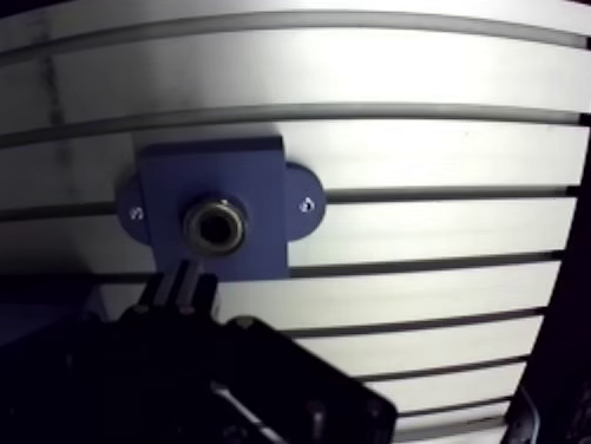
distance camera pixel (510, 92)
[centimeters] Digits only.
23.5
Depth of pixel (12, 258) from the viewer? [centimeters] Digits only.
26.5
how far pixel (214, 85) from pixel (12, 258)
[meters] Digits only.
0.183
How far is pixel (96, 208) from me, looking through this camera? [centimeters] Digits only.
26.0
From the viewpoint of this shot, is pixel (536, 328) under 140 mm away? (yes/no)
no
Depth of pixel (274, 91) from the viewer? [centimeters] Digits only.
23.0
